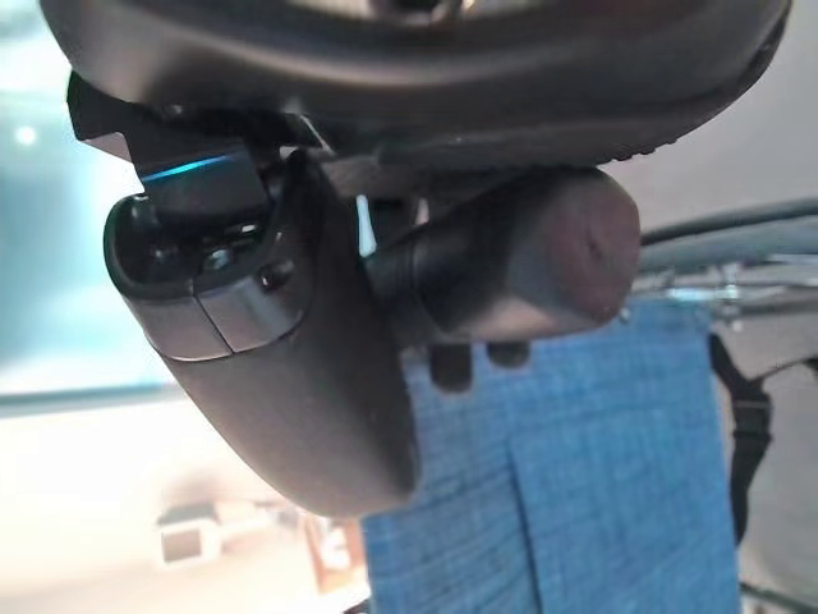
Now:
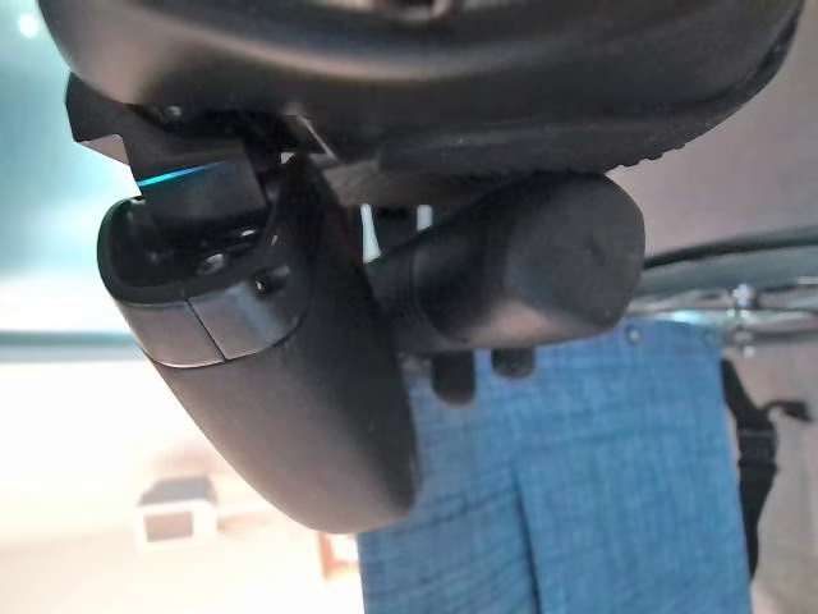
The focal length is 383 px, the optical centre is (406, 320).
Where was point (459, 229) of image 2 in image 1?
on the gripper
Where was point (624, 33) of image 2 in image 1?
on the gripper
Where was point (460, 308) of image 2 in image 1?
on the gripper
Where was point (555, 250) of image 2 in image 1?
moved
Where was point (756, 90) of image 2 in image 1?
on the gripper
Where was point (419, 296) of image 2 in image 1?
on the gripper
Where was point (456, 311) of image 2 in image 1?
on the gripper
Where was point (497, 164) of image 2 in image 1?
on the gripper
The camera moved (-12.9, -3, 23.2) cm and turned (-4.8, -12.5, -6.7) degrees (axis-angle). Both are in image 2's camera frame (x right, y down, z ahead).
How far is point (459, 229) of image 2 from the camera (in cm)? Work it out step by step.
Same point in image 1: it moves with the camera, so can't triangulate
Depth by eye ≈ 8.7 cm
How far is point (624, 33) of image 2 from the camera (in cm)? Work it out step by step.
Same point in image 1: it moves with the camera, so can't triangulate
Depth by eye ≈ 4.2 cm
